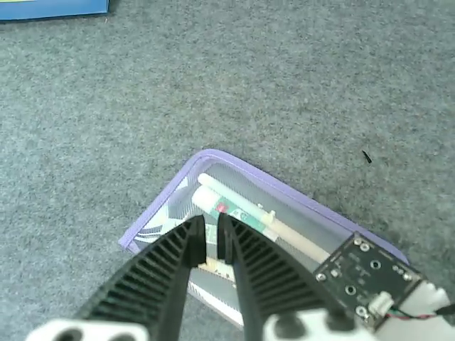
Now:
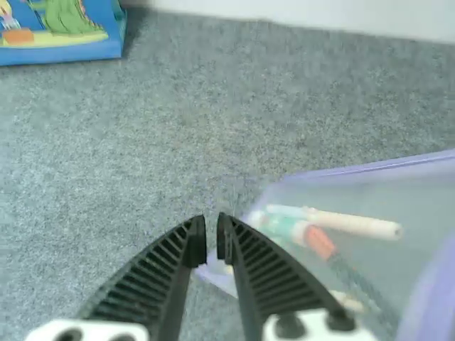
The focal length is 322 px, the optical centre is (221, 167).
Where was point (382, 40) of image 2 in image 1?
out of view
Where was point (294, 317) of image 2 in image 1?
on the gripper
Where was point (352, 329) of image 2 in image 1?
on the gripper
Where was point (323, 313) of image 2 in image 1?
on the gripper
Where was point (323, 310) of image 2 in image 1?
on the gripper
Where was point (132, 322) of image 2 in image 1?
on the gripper
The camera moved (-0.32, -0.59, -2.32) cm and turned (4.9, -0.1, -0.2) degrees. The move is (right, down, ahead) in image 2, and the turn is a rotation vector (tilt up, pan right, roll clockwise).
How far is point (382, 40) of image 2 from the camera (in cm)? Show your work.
In image 1: out of view, so can't triangulate
Depth by eye ≈ 44.2 cm
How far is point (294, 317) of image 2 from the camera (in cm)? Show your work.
In image 1: it moves with the camera, so can't triangulate
Depth by eye ≈ 7.6 cm
